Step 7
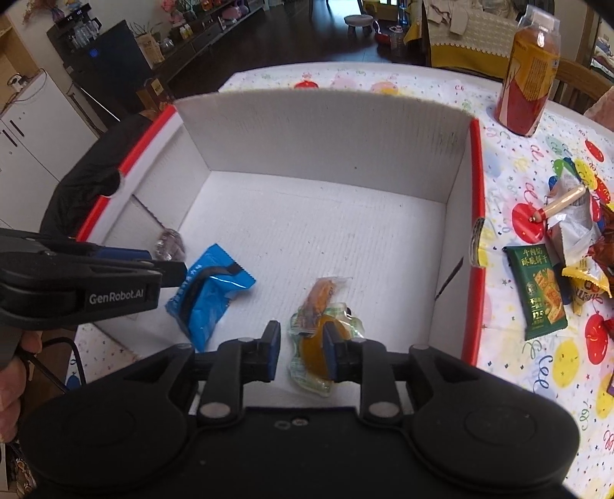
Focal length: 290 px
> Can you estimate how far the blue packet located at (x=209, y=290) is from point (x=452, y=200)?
around 21.5 cm
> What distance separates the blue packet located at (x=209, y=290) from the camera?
around 21.6 cm
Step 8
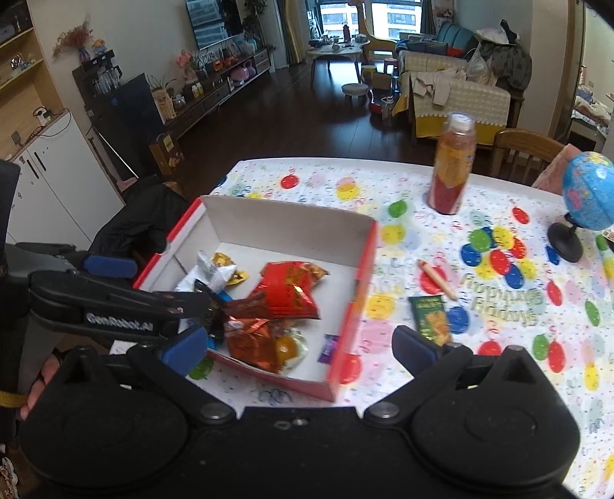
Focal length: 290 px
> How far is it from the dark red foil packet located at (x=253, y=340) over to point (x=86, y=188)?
around 190.8 cm
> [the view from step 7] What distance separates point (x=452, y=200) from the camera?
around 21.8 cm
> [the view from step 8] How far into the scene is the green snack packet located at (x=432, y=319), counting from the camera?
around 35.0 cm
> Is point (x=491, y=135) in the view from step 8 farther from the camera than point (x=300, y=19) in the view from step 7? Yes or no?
no
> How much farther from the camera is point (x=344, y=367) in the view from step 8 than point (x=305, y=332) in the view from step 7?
13.8 cm
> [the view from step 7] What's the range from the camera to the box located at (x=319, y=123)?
around 22.1 cm
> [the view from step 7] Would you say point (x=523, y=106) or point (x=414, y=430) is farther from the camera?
point (x=523, y=106)
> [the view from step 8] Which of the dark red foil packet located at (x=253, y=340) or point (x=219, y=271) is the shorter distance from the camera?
the dark red foil packet located at (x=253, y=340)
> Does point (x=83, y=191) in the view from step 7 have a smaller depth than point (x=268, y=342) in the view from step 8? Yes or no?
no
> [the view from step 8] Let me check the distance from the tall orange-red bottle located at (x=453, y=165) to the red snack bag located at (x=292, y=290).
around 32.3 cm
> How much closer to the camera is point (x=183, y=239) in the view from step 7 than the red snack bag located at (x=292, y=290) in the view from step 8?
5.7 cm
